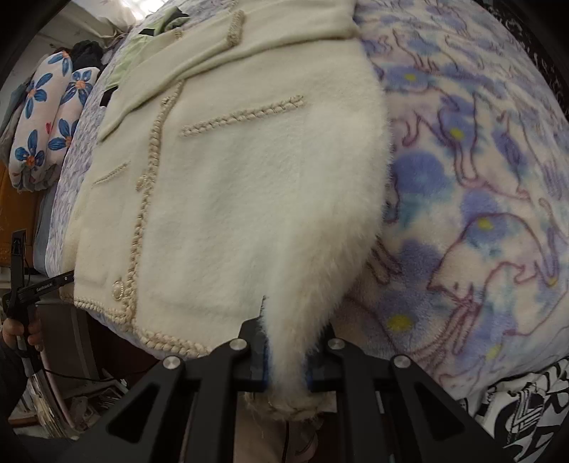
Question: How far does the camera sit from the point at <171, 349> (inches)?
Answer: around 5.8in

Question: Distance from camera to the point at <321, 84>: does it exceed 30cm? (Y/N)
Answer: N

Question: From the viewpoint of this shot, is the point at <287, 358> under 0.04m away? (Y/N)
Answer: N

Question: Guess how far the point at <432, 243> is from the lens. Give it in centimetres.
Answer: around 11.9cm

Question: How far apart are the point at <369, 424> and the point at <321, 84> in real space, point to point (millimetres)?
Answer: around 220mm

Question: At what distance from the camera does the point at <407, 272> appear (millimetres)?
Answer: around 122mm

